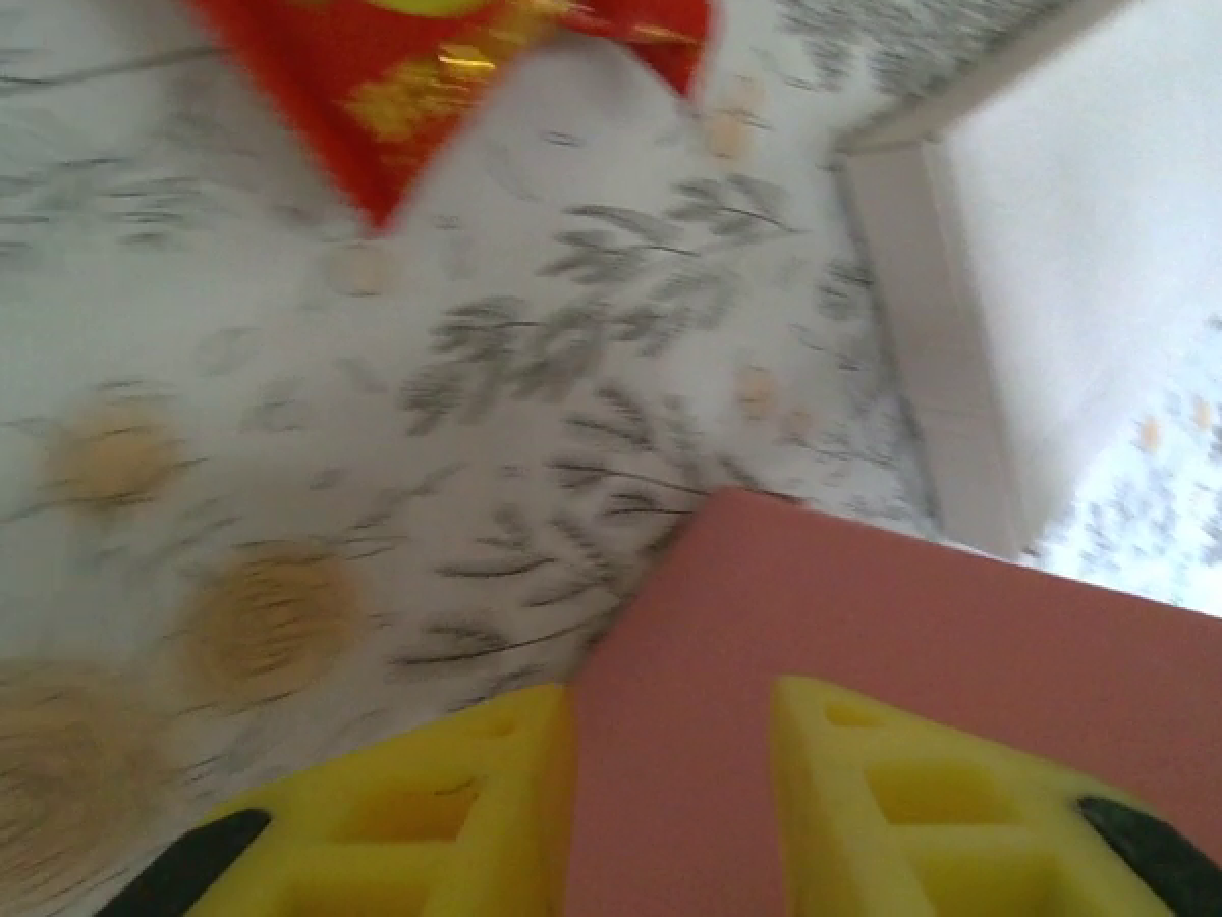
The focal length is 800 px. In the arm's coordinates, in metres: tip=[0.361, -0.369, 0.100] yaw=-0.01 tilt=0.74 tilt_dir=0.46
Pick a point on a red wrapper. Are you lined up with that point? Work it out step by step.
Red wrapper: pixel (373, 82)
Spot straight below the gripper: (419, 567)
Offset right in the image ≈ -0.016 m
Offset up in the image ≈ 0.080 m
Image right, in the arm's axes = (cos(yaw), sin(yaw)) = (cos(-0.01), sin(-0.01)) = (1.000, -0.010)
Image up, in the arm's axes = (-sin(yaw), cos(yaw)) = (0.010, 1.000)
Move = offset right × image right + offset up × image up = -0.016 × (1.000, -0.010) + 0.080 × (0.010, 1.000) = (-0.015, 0.080) m
Goal = tip + move = (0.361, -0.369) + (-0.015, 0.080) = (0.346, -0.289) m
Length of the move = √((-0.015)² + 0.080²) = 0.081 m
Lined up (within 0.02 m)? 0.081 ≥ 0.02, so no
